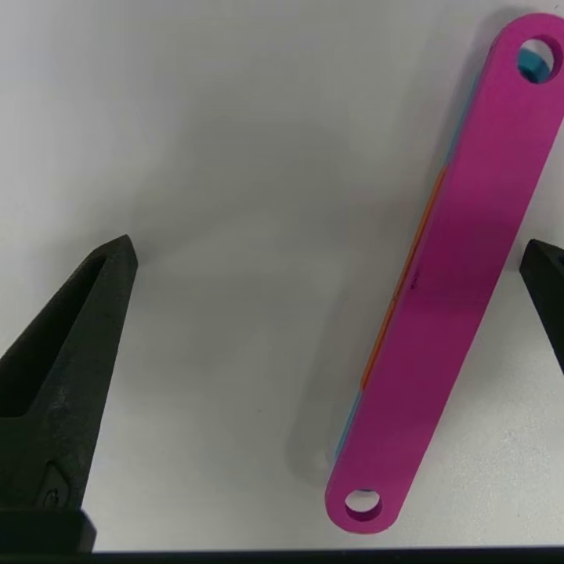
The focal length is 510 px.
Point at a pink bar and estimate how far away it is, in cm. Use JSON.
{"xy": [516, 108], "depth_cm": 11.2}
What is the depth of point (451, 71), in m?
0.12
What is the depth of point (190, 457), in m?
0.14
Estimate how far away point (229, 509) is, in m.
0.14
